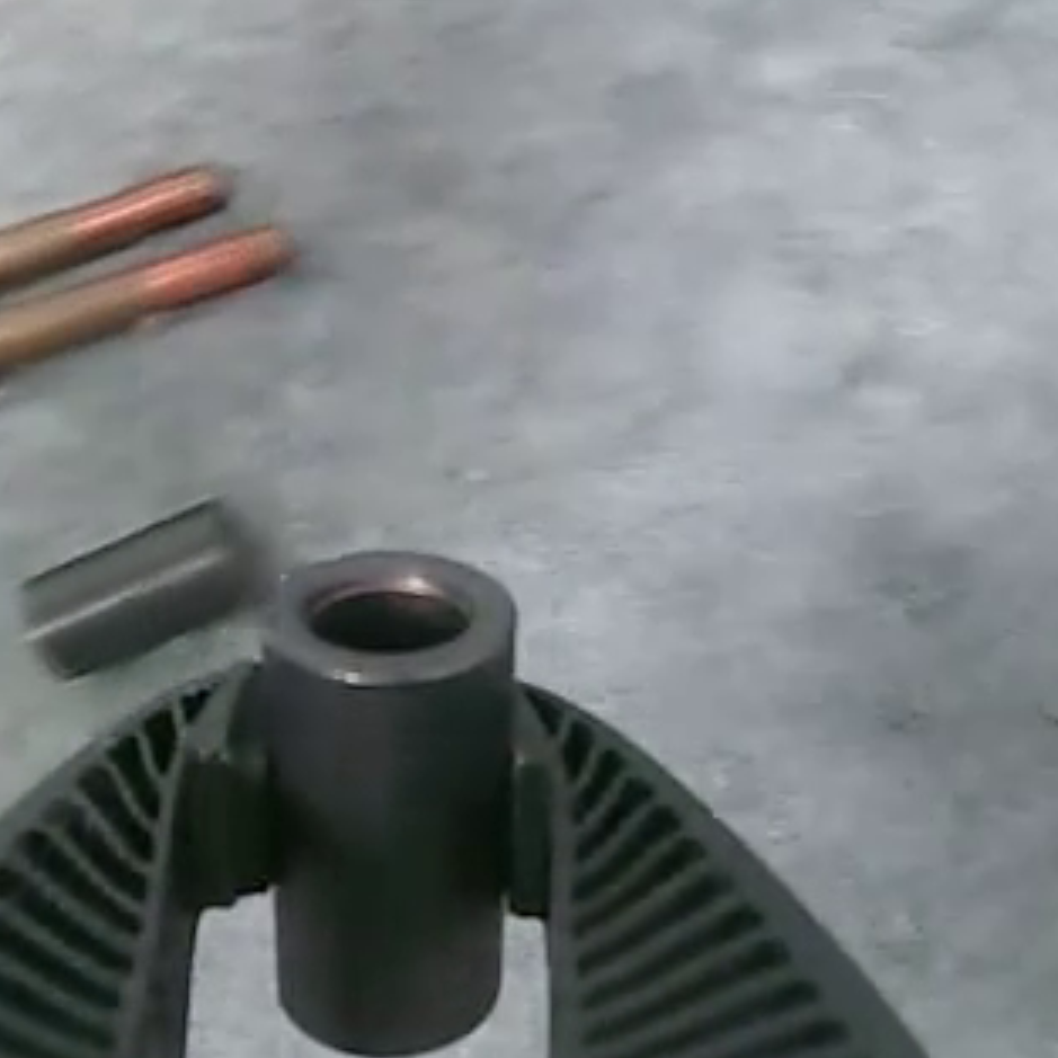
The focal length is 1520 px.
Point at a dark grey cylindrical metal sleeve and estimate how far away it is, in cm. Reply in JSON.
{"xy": [380, 701], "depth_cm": 10.0}
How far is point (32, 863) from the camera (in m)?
0.102
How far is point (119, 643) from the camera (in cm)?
24.0
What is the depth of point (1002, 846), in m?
0.211
